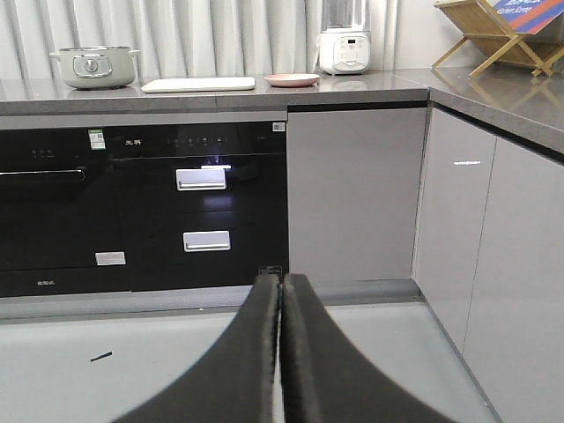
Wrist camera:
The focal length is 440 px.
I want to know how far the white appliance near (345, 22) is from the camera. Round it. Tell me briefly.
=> In this image, the depth of the white appliance near (345, 22) is roughly 6 ft.
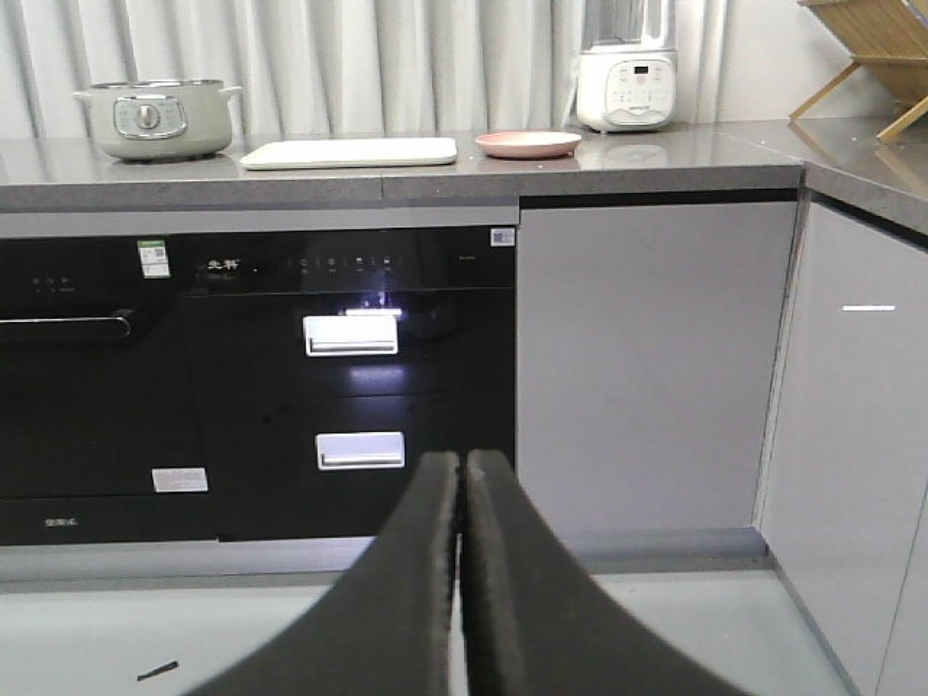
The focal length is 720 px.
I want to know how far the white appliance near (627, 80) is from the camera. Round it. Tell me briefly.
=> In this image, the depth of the white appliance near (627, 80) is roughly 5 ft.
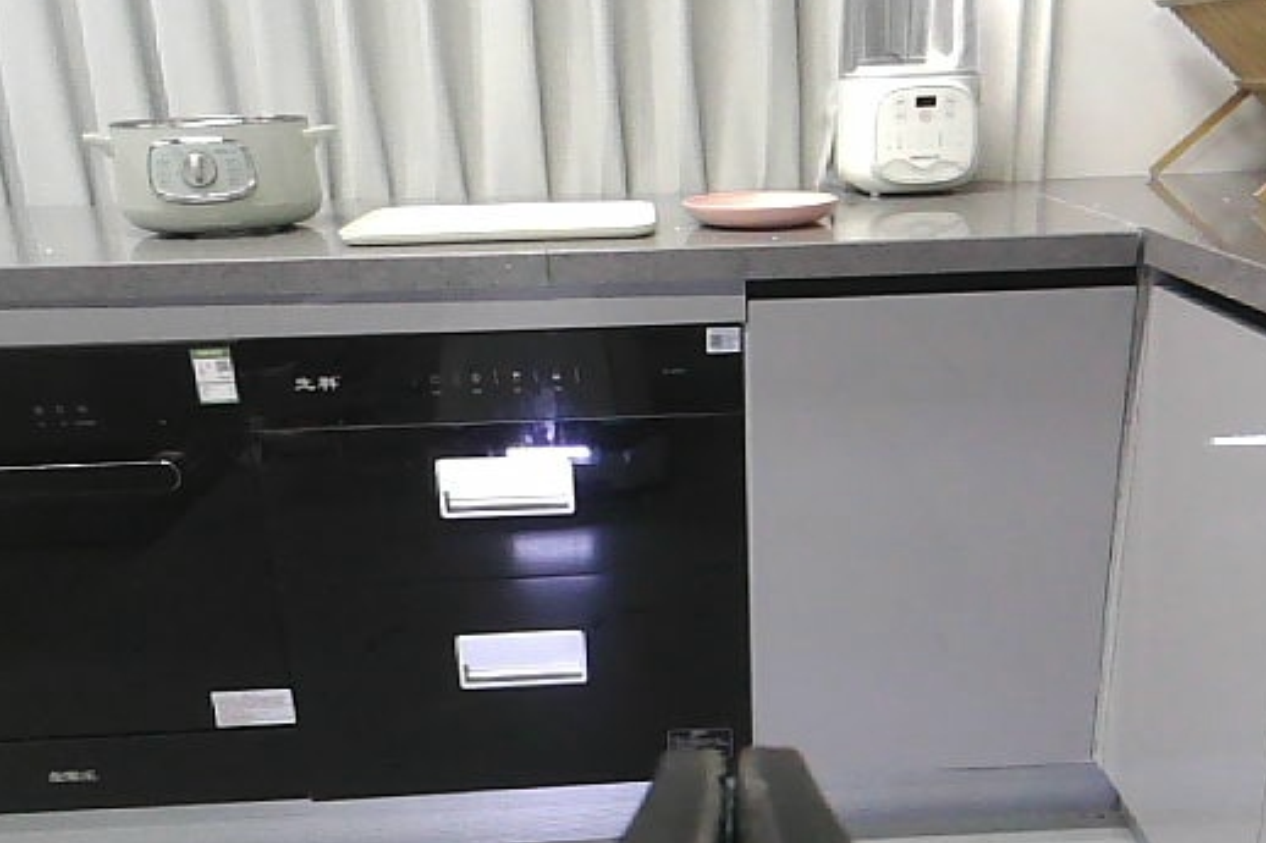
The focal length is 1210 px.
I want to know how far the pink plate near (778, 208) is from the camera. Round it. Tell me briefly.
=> In this image, the depth of the pink plate near (778, 208) is roughly 5 ft.
